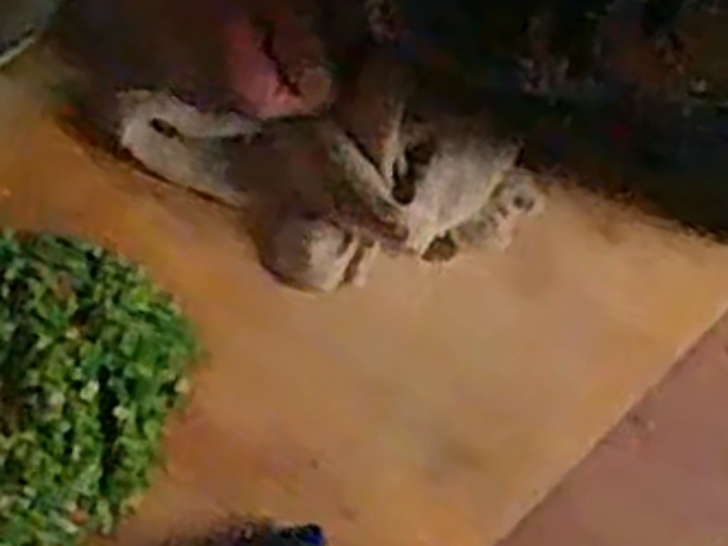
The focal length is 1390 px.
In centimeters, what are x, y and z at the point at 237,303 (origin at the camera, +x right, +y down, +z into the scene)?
(-5.1, 1.3, 56.7)

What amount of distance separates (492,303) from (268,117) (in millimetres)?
119

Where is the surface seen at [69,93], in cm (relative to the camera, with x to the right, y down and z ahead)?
(-12.2, -7.5, 56.9)

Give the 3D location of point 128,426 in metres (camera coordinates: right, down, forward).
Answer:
(-0.087, 0.057, 0.513)

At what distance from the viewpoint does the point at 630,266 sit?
1.985 feet

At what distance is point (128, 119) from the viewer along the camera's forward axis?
22.50 inches

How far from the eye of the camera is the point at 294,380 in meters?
0.562

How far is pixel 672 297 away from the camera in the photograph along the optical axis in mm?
599

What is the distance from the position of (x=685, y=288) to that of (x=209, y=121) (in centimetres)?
20.2

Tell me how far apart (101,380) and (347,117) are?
0.478 ft

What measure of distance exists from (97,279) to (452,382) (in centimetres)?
14.8

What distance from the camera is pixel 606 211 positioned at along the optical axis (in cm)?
61.3

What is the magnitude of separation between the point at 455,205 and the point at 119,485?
171 millimetres

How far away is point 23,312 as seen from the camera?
51.0 cm

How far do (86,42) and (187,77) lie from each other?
0.148ft

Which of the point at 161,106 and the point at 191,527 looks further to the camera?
the point at 161,106

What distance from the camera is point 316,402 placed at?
1.837ft

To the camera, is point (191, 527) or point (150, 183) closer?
point (191, 527)

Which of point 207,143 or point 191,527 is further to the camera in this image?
point 207,143

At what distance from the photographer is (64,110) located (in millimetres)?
569

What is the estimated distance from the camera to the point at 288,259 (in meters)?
0.564
